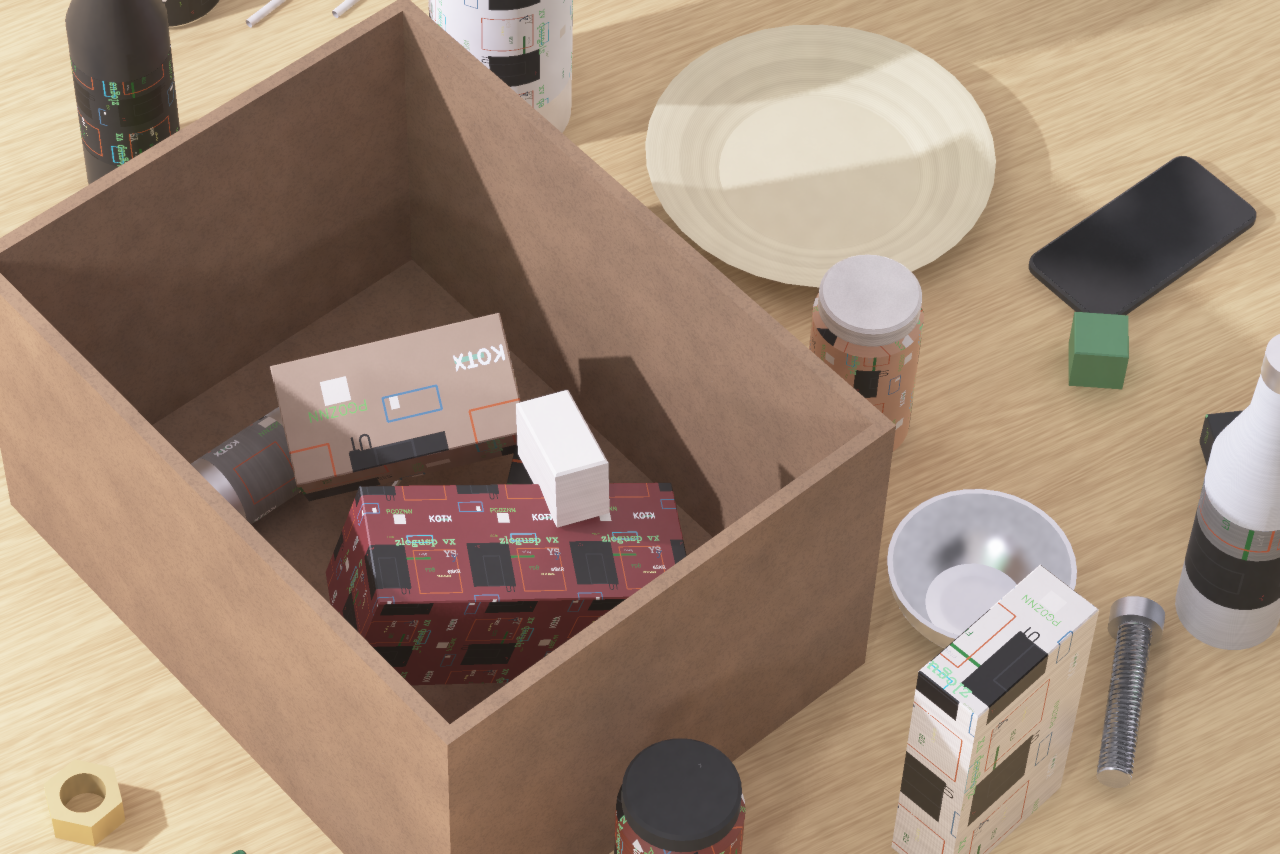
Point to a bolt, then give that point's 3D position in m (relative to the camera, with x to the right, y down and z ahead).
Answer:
(1127,684), at (0.270, 0.143, 2.050)

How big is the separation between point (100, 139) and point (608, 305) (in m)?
0.358

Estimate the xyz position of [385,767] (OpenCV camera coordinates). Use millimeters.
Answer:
(-129, 172, 1870)

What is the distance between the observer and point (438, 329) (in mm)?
2042

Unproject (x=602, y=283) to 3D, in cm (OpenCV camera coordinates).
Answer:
(-2.1, -8.0, 206.5)

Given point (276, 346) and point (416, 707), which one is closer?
point (416, 707)

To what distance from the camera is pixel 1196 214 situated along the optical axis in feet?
7.483

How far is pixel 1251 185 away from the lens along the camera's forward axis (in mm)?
2307

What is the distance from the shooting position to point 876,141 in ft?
7.600

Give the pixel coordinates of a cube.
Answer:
(1098, 350)

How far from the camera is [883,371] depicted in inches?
82.48

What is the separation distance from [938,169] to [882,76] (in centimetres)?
8.1

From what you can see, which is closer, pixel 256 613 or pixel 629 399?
pixel 256 613

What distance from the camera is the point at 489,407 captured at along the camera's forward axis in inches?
80.13

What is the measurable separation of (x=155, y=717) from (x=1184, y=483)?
0.612 metres

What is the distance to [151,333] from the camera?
2.108 meters

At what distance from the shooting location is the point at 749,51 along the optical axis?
2.341 meters

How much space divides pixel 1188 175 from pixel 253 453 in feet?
2.033

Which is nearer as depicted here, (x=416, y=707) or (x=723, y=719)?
(x=416, y=707)
